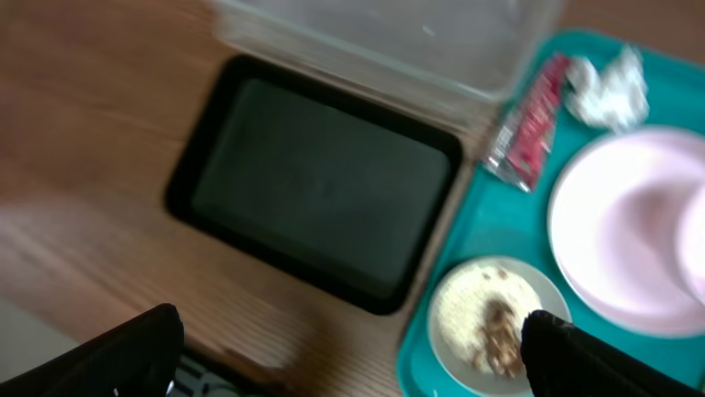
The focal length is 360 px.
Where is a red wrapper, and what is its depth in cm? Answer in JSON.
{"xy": [520, 148], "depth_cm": 34.3}
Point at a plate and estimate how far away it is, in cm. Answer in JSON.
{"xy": [630, 180], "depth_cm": 34.3}
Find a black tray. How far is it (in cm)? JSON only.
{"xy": [314, 175], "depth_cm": 38.8}
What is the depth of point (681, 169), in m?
0.335
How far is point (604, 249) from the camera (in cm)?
34.1
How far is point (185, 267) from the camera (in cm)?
39.7
